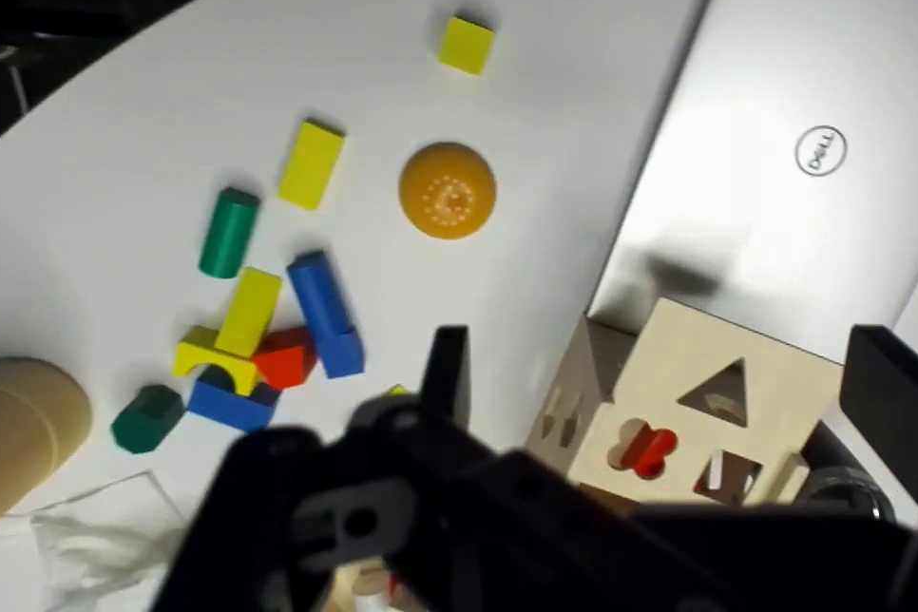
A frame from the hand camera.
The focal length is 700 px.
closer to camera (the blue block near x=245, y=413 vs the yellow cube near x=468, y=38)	the yellow cube
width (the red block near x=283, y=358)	4.2 centimeters
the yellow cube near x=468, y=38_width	3.3 centimeters
